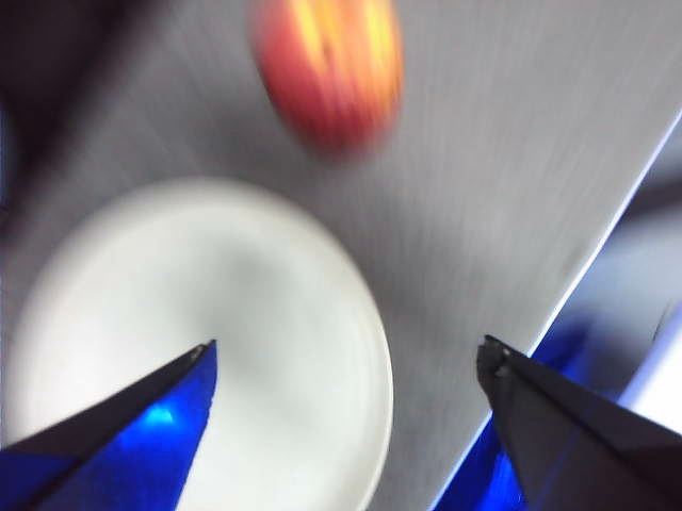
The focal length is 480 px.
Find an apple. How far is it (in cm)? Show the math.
Position in the image: (327, 53)
Endpoints: (262, 76), (402, 76)
Size in pixels = 402 - 262 = 140 px
Real size ≈ 7.4 cm
Depth = focal length * real size / size in pixels = 480 * 7.4 / 140 = 25.4 cm
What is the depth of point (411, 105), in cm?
27.7
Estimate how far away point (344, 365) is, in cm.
25.5
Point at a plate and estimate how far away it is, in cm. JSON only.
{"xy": [193, 261], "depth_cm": 28.3}
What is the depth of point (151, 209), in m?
0.287
